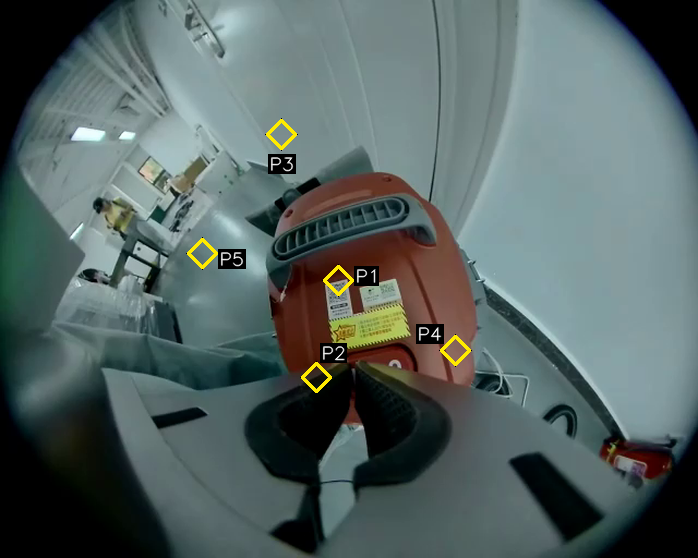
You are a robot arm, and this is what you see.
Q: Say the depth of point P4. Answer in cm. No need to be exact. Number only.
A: 11
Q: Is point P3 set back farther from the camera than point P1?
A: yes
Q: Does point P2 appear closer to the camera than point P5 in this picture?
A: yes
